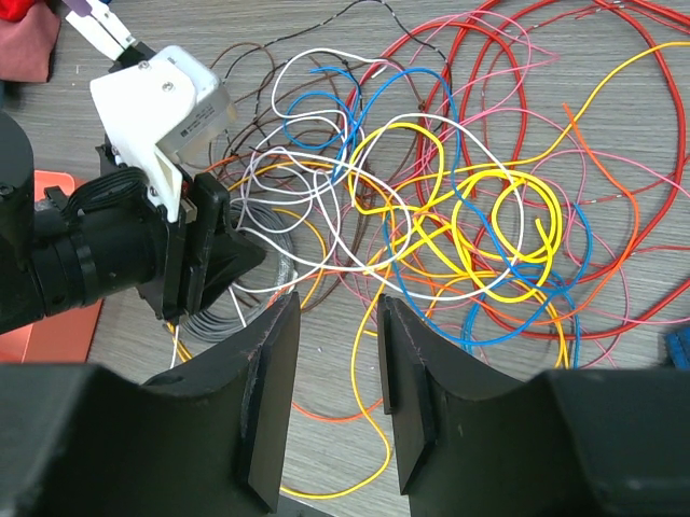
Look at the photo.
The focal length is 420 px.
[request] Find the distance between the point at (x=643, y=297) and the camera. (in inches) Leave out the unit.
[reply] 10.0
[request] Could you estimate how far the point at (x=274, y=153) is from the camera? (in inches) Leave out the unit.
[reply] 13.9
[request] Along the viewing direction, how far away is the point at (x=382, y=452)? (in inches) Leave out the unit.
[reply] 11.4
[request] Which has the larger depth value, the point at (x=570, y=96) or the point at (x=267, y=464)?
[reply] point at (x=570, y=96)
[request] The point at (x=637, y=338) closer than the point at (x=395, y=215)?
[reply] yes
